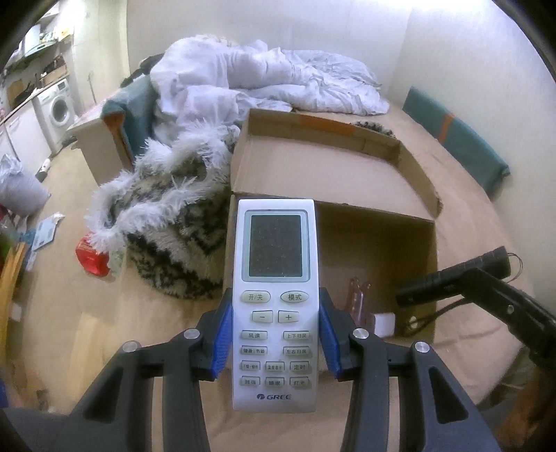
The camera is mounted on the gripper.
Q1. Ignoring the half of the frame that the part of the cardboard box at (379, 206) is in, which half remains to look at, left or right?
[A] left [B] right
A1. A

Q2. To tow the cardboard box at (379, 206) further from the centre of the photo, which side of it should the rope be tied to, right or left?
[A] right [B] left
A2. A

